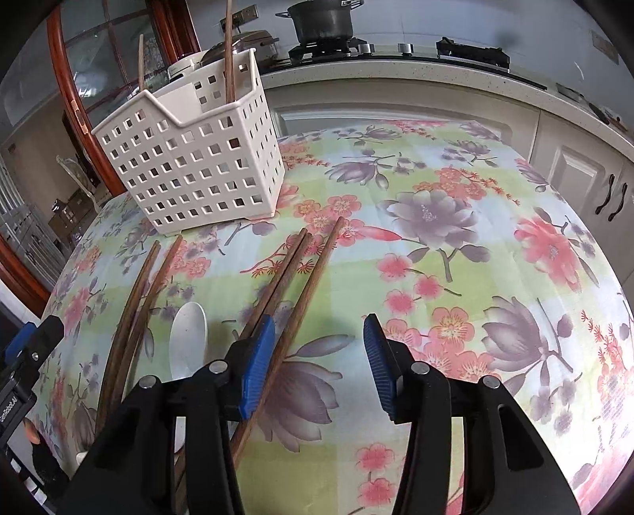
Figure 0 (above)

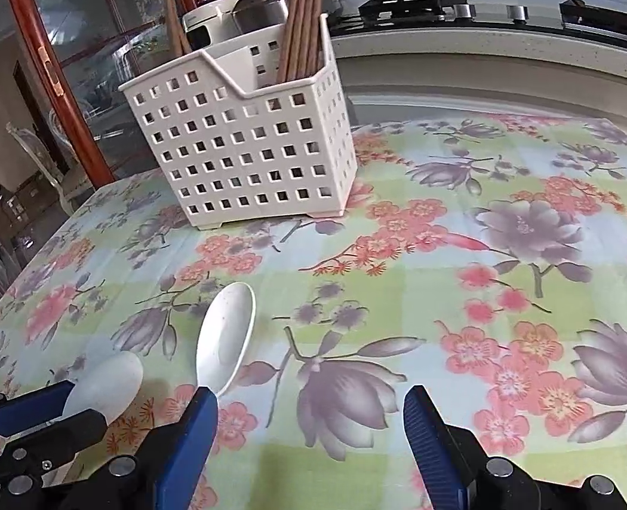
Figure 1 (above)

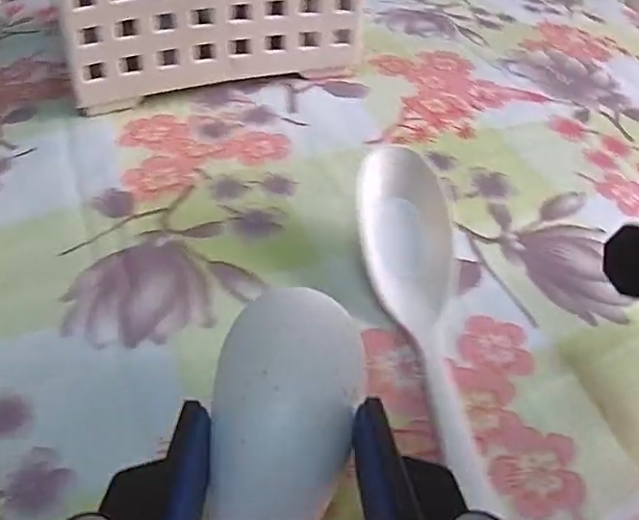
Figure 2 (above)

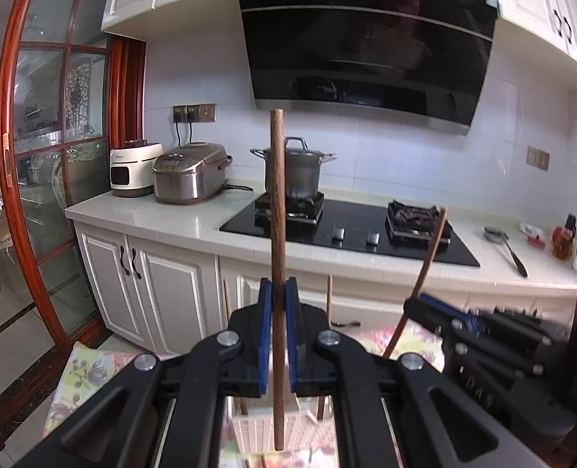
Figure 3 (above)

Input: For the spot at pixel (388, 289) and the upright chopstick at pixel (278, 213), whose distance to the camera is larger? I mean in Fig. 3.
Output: the spot at pixel (388, 289)
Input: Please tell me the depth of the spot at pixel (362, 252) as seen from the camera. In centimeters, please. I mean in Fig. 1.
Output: About 23.9 cm.
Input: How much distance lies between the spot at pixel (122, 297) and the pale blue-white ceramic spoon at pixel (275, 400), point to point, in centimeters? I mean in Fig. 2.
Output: It's about 8.2 cm.
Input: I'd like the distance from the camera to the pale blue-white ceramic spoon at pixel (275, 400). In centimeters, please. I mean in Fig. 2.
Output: 12.4 cm from the camera.
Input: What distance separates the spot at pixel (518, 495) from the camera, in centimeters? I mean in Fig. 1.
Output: About 5.7 cm.
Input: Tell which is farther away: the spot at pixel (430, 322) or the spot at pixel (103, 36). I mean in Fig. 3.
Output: The spot at pixel (103, 36) sits farther back.
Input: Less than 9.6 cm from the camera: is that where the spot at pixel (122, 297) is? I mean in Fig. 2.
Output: No.
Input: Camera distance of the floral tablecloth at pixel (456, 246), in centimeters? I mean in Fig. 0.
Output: I'd say 15.9 cm.
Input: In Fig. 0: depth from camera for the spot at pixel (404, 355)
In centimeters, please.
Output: Estimated at 8.6 cm.
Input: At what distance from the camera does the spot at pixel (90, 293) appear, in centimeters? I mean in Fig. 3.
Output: Its depth is about 123.7 cm.
